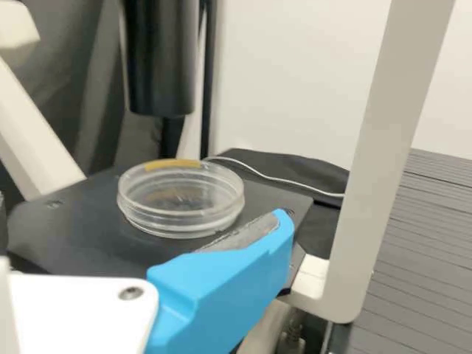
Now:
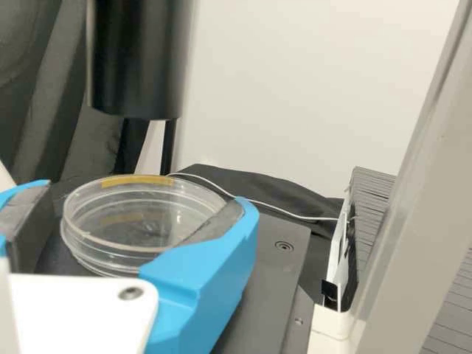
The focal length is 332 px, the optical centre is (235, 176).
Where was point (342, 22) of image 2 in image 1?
[361, 65]
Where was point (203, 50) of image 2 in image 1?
[238, 100]
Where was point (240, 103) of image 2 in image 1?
[273, 143]
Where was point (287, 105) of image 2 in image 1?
[317, 141]
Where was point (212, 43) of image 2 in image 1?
[245, 93]
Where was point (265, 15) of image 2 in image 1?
[290, 65]
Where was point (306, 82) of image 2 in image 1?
[333, 120]
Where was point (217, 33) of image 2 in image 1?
[249, 84]
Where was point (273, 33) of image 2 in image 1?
[299, 80]
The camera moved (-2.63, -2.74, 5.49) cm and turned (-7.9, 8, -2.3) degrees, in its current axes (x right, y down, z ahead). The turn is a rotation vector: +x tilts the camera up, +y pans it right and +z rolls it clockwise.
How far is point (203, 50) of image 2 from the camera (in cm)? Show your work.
In image 1: (238, 100)
Lens distortion: small
With the camera's turn undone = (238, 100) rotated by (7.9, -8, 2.3) degrees = (195, 48)
Parallax in x = 195 - 203 = -8 px, too small to triangulate
Estimated depth ≈ 72.3 cm
